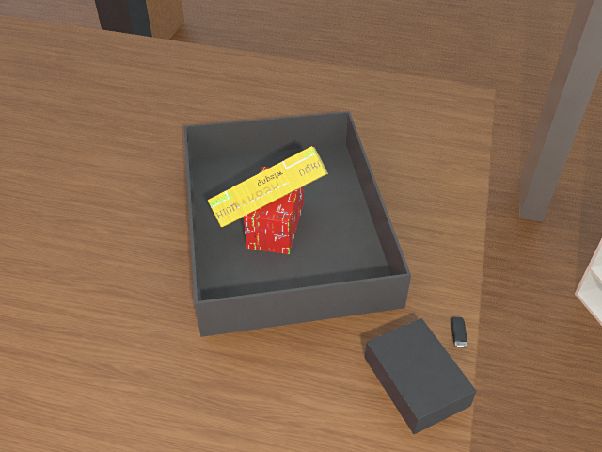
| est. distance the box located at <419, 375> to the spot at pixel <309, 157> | 35 cm |
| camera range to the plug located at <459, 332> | 89 cm |
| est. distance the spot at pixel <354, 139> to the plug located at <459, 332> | 41 cm |
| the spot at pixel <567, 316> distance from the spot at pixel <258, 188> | 151 cm |
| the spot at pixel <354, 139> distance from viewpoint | 113 cm |
